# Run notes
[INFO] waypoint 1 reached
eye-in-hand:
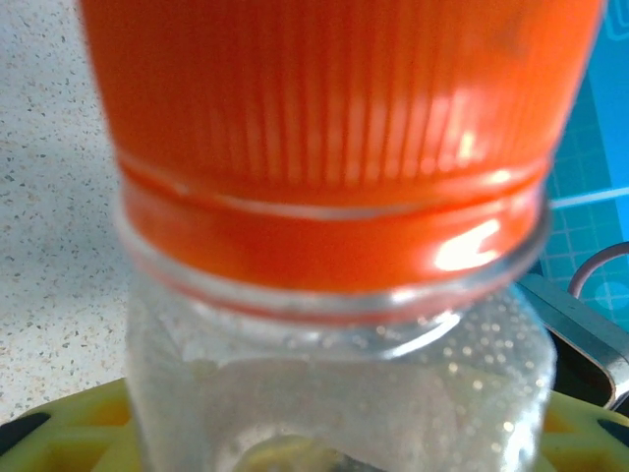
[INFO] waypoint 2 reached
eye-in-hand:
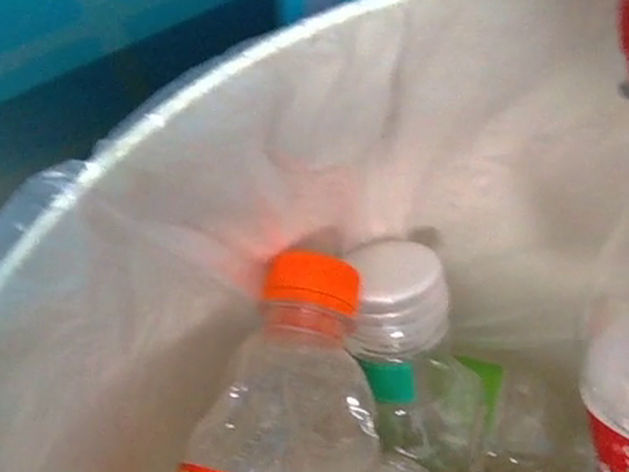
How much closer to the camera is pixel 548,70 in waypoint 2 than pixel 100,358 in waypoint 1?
4.8 inches

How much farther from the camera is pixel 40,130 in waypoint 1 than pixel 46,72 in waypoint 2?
5.9 inches

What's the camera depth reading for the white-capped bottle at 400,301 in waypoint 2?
around 8.4 inches

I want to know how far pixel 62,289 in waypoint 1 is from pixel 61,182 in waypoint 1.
around 3.0 inches

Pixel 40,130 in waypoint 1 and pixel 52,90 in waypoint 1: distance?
around 1.3 inches

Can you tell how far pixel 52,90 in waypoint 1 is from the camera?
around 10.9 inches

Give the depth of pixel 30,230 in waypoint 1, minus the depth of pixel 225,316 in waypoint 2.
2.6 inches

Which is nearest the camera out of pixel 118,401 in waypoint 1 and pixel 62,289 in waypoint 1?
pixel 118,401 in waypoint 1

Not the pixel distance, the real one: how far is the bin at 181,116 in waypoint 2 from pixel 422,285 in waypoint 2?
around 4.9 inches

